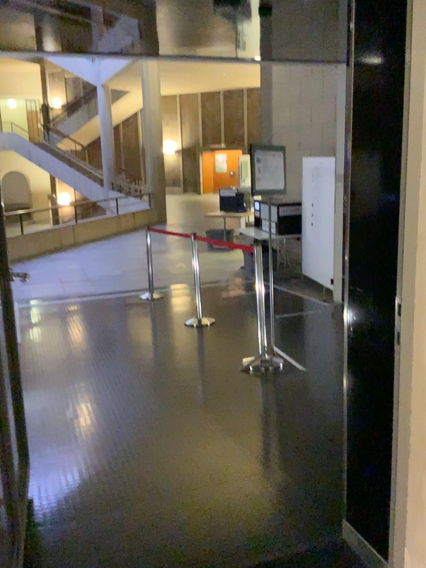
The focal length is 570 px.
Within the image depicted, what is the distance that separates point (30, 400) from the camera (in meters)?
3.00

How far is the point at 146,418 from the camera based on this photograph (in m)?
3.62

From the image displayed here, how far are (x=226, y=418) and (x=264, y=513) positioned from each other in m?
1.10

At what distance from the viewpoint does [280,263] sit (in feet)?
15.3

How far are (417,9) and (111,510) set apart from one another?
2362 mm

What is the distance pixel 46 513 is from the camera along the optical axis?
8.62 ft

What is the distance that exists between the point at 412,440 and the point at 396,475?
17cm

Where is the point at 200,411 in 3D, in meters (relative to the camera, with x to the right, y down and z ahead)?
(-0.08, 0.84, 3.80)

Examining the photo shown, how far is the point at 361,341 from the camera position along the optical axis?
2155mm

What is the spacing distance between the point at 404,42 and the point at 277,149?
2891mm

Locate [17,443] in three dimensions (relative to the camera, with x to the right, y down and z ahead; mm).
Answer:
(-798, 648, 2368)

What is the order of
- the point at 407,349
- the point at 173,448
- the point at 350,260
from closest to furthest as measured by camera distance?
the point at 407,349 → the point at 350,260 → the point at 173,448

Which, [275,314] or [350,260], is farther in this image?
[275,314]

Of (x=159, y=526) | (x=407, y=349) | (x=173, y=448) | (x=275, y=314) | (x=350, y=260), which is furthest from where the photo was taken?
(x=275, y=314)

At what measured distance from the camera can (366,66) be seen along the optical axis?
1906 millimetres

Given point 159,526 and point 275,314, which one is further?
point 275,314

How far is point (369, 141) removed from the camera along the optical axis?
1951mm

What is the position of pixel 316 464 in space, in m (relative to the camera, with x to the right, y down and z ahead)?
(0.53, 0.94, 2.98)

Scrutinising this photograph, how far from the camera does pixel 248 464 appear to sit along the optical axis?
3.03 m

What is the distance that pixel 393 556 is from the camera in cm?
207

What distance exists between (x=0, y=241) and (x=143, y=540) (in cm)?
137

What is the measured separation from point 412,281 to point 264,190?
2.92 m
